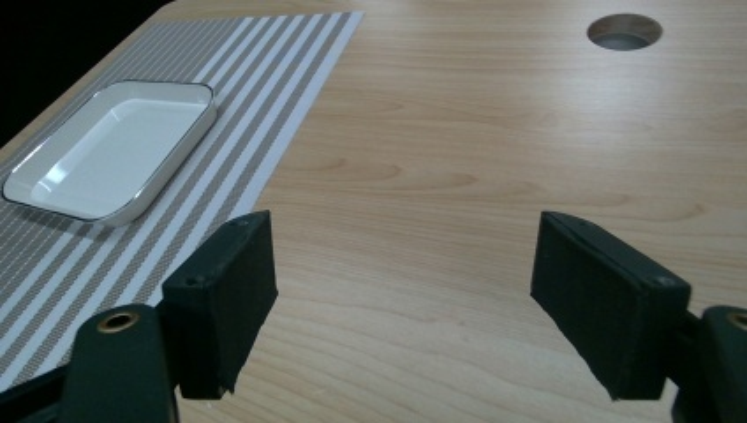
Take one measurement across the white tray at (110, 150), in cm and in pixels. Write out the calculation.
Physical size: about 15.9 cm
Edges: (53, 212), (196, 83)
Size in the image = sqrt((196 - 53)^2 + (212 - 83)^2) = 193 px
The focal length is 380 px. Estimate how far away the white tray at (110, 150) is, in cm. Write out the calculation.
Distance = focal length * physical size / size in the image = 380 * 15.9 / 193 = 31.3 cm
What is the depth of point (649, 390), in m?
0.069
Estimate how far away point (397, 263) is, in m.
0.218
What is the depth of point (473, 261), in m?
0.209
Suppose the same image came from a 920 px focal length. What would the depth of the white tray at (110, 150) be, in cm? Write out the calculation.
Distance = focal length * physical size / size in the image = 920 * 15.9 / 193 = 75.8 cm
